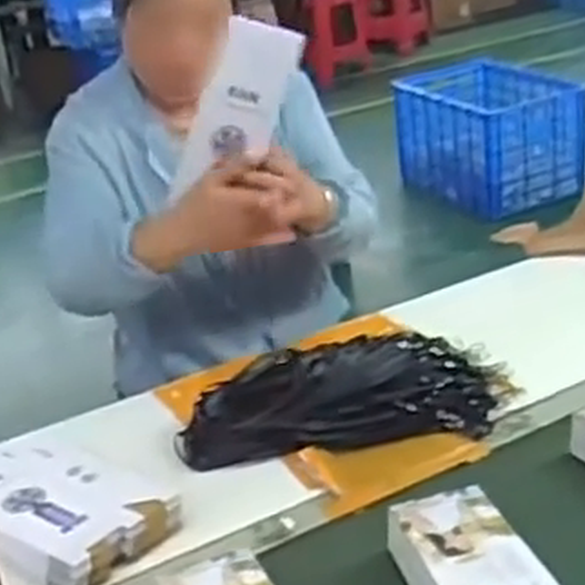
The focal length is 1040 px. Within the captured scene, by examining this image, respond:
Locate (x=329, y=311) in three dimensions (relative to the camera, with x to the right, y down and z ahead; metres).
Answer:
(0.059, 0.031, 1.652)

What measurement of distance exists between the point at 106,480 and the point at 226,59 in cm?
50.3

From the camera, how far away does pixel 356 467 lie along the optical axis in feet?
3.810

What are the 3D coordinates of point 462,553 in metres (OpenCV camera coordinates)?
(0.156, 0.240, 0.944)

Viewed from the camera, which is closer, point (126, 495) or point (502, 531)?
point (502, 531)

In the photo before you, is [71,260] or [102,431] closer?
[102,431]

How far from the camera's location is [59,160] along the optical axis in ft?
4.932

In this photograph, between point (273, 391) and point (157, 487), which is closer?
point (157, 487)

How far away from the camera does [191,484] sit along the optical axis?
1138 mm

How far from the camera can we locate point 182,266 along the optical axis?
151.0 cm

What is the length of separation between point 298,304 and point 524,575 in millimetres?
746

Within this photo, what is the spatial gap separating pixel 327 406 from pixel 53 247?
509mm

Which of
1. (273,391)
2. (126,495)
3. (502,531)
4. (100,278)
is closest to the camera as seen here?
(502,531)

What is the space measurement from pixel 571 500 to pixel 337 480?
253mm

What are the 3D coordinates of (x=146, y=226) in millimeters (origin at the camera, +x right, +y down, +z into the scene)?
(-177, -80, 1277)

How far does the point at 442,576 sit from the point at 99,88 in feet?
3.009

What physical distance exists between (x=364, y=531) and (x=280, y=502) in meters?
0.095

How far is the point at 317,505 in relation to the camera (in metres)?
1.102

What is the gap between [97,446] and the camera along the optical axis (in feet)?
4.017

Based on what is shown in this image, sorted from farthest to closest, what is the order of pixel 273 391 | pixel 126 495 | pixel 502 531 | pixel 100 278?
pixel 100 278, pixel 273 391, pixel 126 495, pixel 502 531

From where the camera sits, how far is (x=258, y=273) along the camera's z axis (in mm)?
1499

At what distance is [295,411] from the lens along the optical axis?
1218 mm

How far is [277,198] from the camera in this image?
4.111 feet
